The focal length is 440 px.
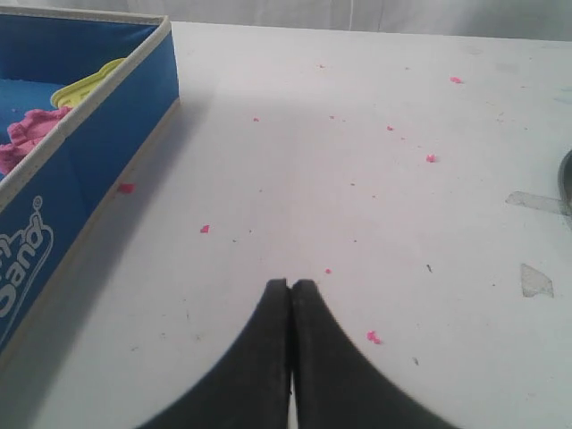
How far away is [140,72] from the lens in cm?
36.9

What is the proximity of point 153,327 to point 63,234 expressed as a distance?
0.292 ft

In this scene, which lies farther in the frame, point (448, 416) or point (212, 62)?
point (212, 62)

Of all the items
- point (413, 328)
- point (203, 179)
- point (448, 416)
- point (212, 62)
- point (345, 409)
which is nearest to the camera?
point (345, 409)

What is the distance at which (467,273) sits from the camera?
31.6 cm

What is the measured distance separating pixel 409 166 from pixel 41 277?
0.311m

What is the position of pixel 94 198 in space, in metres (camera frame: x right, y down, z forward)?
(-0.142, 0.003, 0.331)

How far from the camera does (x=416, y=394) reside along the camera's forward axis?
0.245m

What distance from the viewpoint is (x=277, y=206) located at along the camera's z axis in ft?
1.180

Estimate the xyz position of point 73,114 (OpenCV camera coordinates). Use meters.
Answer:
(-0.134, -0.051, 0.283)

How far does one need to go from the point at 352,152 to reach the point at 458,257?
0.147 meters

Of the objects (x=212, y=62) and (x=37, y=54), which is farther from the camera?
(x=212, y=62)

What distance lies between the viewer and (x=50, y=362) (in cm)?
24.8

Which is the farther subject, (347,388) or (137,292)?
(137,292)

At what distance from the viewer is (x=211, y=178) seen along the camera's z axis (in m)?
0.382

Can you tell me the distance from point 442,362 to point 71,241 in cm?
25.2

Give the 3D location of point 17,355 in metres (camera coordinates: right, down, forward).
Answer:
(-0.151, 0.090, 0.251)

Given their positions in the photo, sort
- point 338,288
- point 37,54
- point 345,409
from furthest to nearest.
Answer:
point 37,54, point 338,288, point 345,409

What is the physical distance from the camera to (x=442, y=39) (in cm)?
66.3

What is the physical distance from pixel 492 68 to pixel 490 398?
18.84 inches

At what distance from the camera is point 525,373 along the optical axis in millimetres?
259

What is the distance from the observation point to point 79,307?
0.908 ft

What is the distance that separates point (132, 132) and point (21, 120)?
0.138 metres
